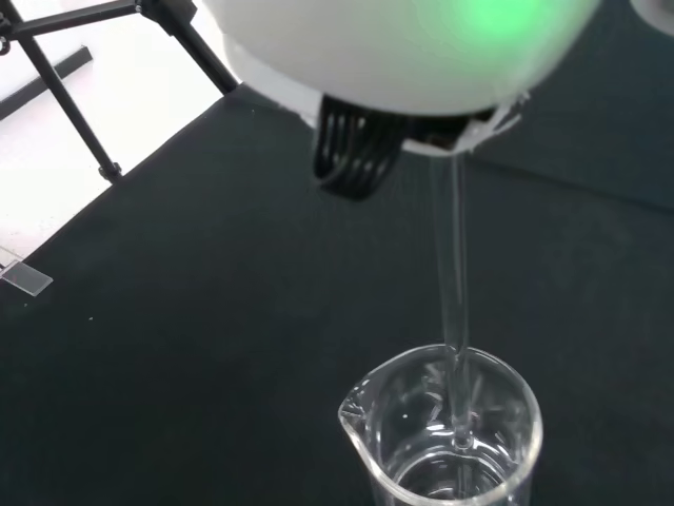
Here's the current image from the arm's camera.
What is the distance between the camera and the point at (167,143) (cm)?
The z-distance from the camera to the point at (167,143) is 56 cm.
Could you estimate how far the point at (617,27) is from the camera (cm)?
In this image, the depth of the point at (617,27) is roughly 58 cm.
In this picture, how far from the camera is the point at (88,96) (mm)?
The estimated depth of the point at (88,96) from the camera is 2024 mm.
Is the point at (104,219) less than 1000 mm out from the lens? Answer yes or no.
Yes
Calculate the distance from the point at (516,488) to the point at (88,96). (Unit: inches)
The vector from the point at (516,488) to the point at (88,96) has a length of 82 in.
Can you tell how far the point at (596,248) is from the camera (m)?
The point at (596,248) has a depth from the camera of 0.40 m.
